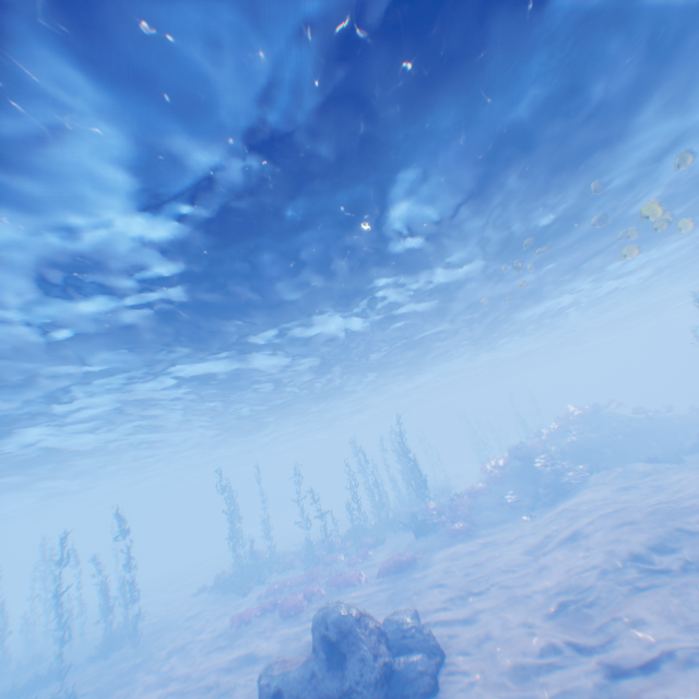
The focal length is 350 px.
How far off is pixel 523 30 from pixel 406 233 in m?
6.01

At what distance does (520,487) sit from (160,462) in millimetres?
39550

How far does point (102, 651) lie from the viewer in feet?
64.6

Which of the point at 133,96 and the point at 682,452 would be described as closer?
the point at 133,96

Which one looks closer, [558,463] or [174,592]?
[558,463]

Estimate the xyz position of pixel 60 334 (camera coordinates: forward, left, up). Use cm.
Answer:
(1174, 971, 50)

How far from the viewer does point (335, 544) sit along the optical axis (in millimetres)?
27062

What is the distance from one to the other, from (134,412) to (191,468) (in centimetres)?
4056

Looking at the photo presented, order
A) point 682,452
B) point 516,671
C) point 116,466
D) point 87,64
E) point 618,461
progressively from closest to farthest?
point 87,64 < point 516,671 < point 682,452 < point 618,461 < point 116,466

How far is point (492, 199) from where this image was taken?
470 inches

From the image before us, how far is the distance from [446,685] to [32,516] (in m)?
69.3

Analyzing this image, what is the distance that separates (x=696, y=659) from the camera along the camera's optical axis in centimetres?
691

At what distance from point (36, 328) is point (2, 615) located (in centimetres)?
2499

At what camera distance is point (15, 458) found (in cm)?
2317

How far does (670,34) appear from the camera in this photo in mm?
7992

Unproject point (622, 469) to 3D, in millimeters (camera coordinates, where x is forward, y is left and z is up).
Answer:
(18859, -14704, -6453)

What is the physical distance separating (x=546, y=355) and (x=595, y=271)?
40.8 m

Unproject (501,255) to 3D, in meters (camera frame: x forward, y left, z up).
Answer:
(16.38, -7.14, 4.43)

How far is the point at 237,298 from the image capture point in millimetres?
12977

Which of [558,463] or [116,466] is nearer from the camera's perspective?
[558,463]

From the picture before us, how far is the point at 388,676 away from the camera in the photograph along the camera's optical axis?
8.76 meters

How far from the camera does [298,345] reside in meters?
19.5

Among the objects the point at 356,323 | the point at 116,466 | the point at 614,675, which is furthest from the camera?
the point at 116,466
